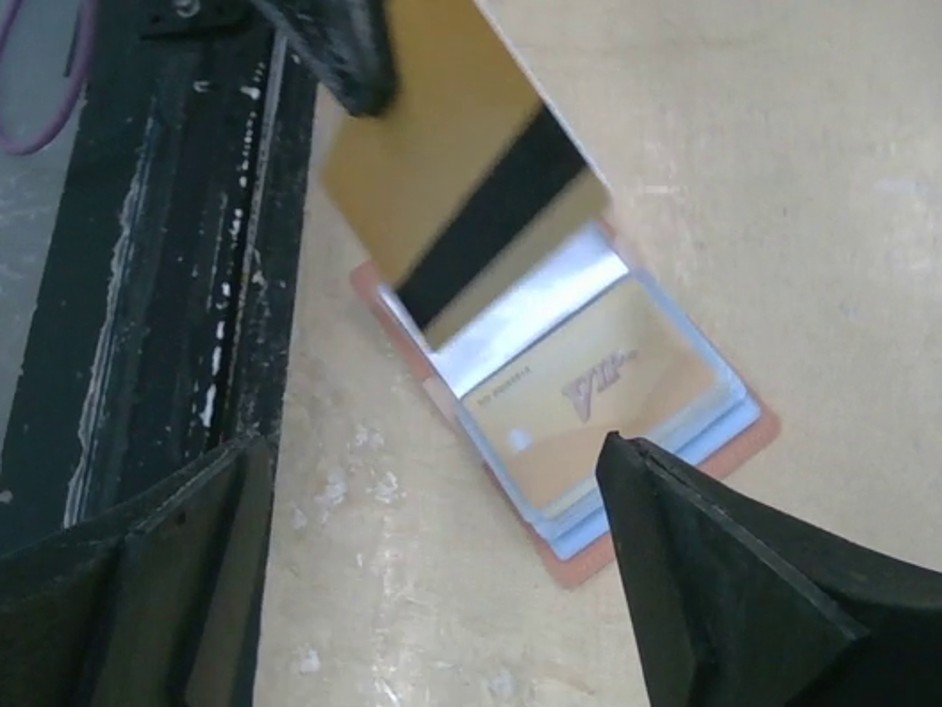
Suppose the image is a map with north at the bottom. Is the tan-gold credit card at (462, 181) north of the gold card at (614, 372)? No.
To push the tan-gold credit card at (462, 181) away from the gold card at (614, 372), which side of the tan-gold credit card at (462, 181) does my hand go on, right or left, from the camera's view? Right.
If this photo were printed on thin paper and viewed through the back against a light, would the gold card at (614, 372) appear to the right or left of the tan-gold credit card at (462, 181)? Left.
